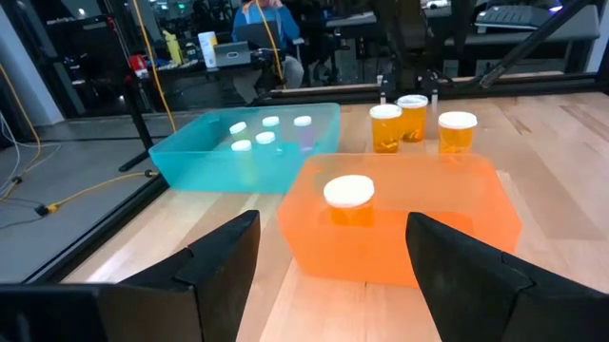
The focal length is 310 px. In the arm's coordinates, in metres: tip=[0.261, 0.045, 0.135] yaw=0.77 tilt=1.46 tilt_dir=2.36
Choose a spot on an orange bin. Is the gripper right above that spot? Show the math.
Orange bin: at (444, 186)
Where the gripper would land: below the picture
Offset right in the picture ~ 0.130 m
Offset up in the picture ~ 0.208 m
Picture right, in the arm's axes = (cos(yaw), sin(yaw)) = (cos(0.77), sin(0.77)) = (0.718, 0.696)
Picture up, in the arm's axes = (-sin(yaw), cos(yaw)) = (-0.696, 0.718)
Move = offset right * picture right + offset up * picture up = 0.130 * (0.718, 0.696) + 0.208 * (-0.696, 0.718) = (-0.051, 0.240) m
Target = tip + move = (0.261, 0.045) + (-0.051, 0.240) = (0.210, 0.285) m
Distance to move = sqrt((-0.051)**2 + 0.240**2) = 0.245 m
Lined up (within 0.02 m)? 0.245 >= 0.02, so no
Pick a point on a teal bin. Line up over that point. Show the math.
Teal bin: at (195, 160)
Where the gripper would land: below the picture
Offset right in the picture ~ -0.176 m
Offset up in the picture ~ 0.299 m
Picture right, in the arm's axes = (cos(yaw), sin(yaw)) = (cos(0.77), sin(0.77)) = (0.718, 0.696)
Picture up, in the arm's axes = (-sin(yaw), cos(yaw)) = (-0.696, 0.718)
Move = offset right * picture right + offset up * picture up = -0.176 * (0.718, 0.696) + 0.299 * (-0.696, 0.718) = (-0.334, 0.092) m
Target = tip + move = (0.261, 0.045) + (-0.334, 0.092) = (-0.073, 0.137) m
Distance to move = sqrt((-0.334)**2 + 0.092**2) = 0.346 m
Lined up to begin with (within 0.02 m)? 0.346 >= 0.02, so no
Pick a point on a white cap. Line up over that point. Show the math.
White cap: at (349, 189)
Where the gripper would land: below the picture
Offset right in the picture ~ 0.021 m
Offset up in the picture ~ 0.164 m
Picture right, in the arm's axes = (cos(yaw), sin(yaw)) = (cos(0.77), sin(0.77)) = (0.718, 0.696)
Picture up, in the arm's axes = (-sin(yaw), cos(yaw)) = (-0.696, 0.718)
Move = offset right * picture right + offset up * picture up = 0.021 * (0.718, 0.696) + 0.164 * (-0.696, 0.718) = (-0.099, 0.132) m
Target = tip + move = (0.261, 0.045) + (-0.099, 0.132) = (0.162, 0.177) m
Distance to move = sqrt((-0.099)**2 + 0.132**2) = 0.165 m
Lined up to begin with (within 0.02 m)? 0.165 >= 0.02, so no
